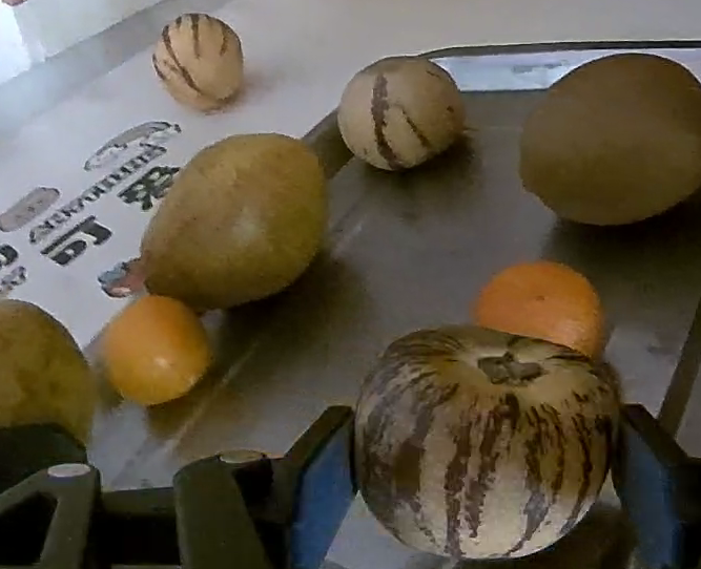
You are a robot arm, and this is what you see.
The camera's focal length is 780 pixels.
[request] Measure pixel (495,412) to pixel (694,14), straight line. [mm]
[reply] That's roughly 320 mm.
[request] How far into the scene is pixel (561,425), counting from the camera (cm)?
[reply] Roughly 12.3 cm from the viewpoint.
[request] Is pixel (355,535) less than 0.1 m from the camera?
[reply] No.
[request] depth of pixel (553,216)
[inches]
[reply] It's about 10.2 in away.
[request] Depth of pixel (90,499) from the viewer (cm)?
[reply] Estimated at 8.7 cm.
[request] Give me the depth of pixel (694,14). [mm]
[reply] About 357 mm from the camera.
